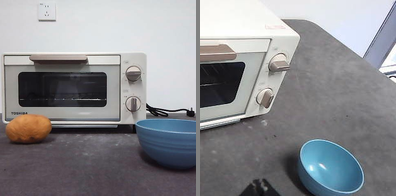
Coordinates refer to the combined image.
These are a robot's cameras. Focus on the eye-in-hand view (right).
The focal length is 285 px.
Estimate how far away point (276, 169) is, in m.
0.533
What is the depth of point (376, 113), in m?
0.810
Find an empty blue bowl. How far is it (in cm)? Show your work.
Pixel: (330, 169)
Opposite edges: (298, 169), (362, 169)
Span in pixels = 362 - 298 = 64 px
True span ≈ 11.8 cm
Depth = focal length × true span / span in pixels = 285 × 11.8 / 64 = 52.5 cm
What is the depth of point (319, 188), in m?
0.467
